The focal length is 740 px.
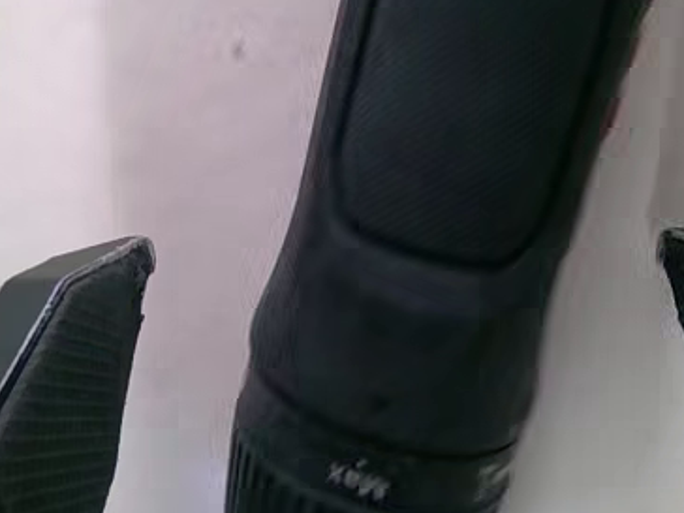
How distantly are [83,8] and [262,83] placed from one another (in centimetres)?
3.4

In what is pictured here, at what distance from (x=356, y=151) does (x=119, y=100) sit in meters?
0.055

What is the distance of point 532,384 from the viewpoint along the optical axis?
9.8cm

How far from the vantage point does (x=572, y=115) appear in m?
0.081

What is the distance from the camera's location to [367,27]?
8.3 cm

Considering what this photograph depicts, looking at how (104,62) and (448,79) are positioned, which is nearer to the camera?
(448,79)

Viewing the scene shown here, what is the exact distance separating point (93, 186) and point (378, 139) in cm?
6.4

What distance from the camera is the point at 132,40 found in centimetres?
11.8

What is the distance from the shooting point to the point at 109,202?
0.128 metres

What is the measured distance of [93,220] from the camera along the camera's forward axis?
5.09 inches

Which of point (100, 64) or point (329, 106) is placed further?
point (100, 64)

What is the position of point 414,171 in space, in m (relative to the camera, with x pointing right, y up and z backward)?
(0.008, 0.010, -0.085)

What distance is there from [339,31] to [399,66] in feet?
0.037

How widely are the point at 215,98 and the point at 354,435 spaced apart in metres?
0.057

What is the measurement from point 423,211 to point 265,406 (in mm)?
34

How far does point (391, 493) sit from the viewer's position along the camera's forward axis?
3.75 inches

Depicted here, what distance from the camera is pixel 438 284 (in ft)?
0.288

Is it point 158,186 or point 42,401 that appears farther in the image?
point 158,186

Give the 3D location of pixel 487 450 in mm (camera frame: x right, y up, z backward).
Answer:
(19, -25, -97)

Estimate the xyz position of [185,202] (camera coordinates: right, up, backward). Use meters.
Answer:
(-0.026, 0.009, -0.123)

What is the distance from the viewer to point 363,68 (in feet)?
0.275
